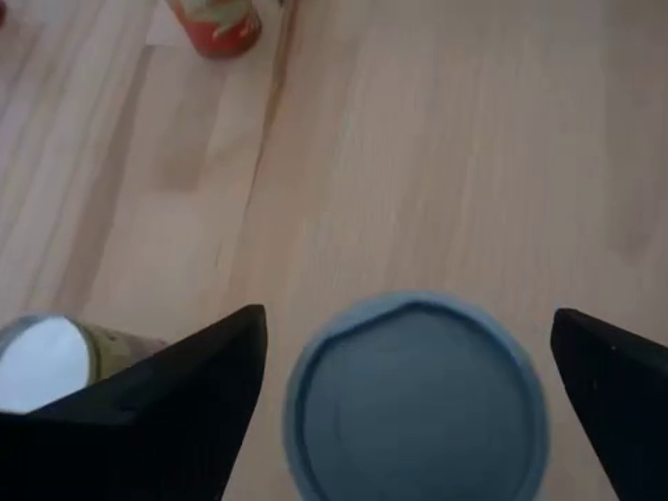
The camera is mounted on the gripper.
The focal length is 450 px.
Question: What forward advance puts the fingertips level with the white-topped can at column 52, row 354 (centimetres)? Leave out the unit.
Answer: 11.0

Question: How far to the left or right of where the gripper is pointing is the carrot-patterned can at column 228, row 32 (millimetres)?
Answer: 145 left

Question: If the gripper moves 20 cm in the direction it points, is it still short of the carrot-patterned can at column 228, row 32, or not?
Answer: yes

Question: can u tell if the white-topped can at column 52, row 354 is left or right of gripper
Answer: left

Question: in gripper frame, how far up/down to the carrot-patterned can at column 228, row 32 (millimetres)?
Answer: 105 up

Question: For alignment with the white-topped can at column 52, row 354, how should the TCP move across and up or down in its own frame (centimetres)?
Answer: 18.7 left / 7.7 down

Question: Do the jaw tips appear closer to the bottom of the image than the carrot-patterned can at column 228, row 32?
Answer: yes

